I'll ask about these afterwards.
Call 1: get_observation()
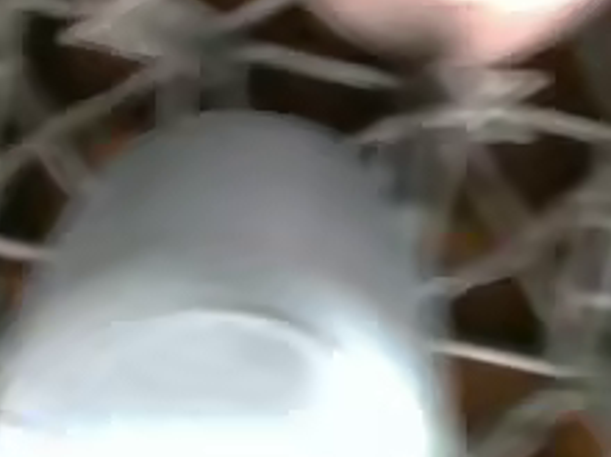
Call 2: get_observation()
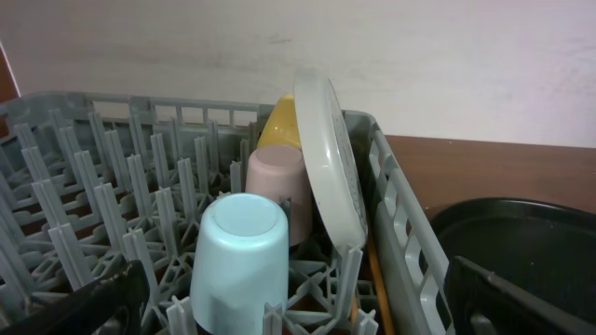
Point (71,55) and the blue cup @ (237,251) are 24.2 inches apart.
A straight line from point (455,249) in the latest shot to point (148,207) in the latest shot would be 13.8 inches long.
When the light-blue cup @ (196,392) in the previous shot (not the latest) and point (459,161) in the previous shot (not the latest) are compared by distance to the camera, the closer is the light-blue cup @ (196,392) in the previous shot (not the latest).
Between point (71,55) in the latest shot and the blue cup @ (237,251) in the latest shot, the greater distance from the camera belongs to point (71,55) in the latest shot.
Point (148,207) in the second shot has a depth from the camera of 13.3 inches.
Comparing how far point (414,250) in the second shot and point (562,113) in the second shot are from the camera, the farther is point (562,113) in the second shot.
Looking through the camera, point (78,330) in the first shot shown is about 4.3 inches away.
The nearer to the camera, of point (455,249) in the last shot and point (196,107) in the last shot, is point (455,249) in the last shot.
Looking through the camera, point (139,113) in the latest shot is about 17.7 inches away.
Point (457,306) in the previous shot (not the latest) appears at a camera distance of 8.4 inches.
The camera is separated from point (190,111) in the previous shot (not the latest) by 8.0 inches.
